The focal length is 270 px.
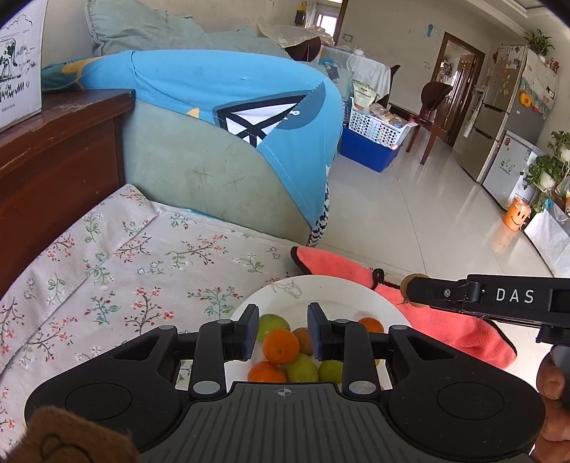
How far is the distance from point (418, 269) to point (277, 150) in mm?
843

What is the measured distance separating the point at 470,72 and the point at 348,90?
12.246 ft

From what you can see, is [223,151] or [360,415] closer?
[360,415]

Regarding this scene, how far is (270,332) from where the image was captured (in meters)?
0.21

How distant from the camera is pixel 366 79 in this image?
1898 mm

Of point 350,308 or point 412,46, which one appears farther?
point 412,46

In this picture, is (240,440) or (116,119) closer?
(240,440)

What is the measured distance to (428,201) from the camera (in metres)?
1.49

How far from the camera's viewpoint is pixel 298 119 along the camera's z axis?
286 mm

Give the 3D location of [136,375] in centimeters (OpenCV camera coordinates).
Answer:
(-4.2, 3.6, 5.9)

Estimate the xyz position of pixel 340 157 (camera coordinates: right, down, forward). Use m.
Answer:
(0.362, -0.589, 1.668)

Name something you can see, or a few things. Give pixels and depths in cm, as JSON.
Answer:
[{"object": "oranges", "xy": [280, 346], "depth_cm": 20.1}]

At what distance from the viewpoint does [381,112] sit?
4.681 feet

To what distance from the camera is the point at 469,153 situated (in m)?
2.57

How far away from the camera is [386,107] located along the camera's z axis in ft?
7.17

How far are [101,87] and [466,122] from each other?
3906mm

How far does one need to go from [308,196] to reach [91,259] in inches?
11.51

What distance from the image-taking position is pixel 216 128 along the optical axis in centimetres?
30.7
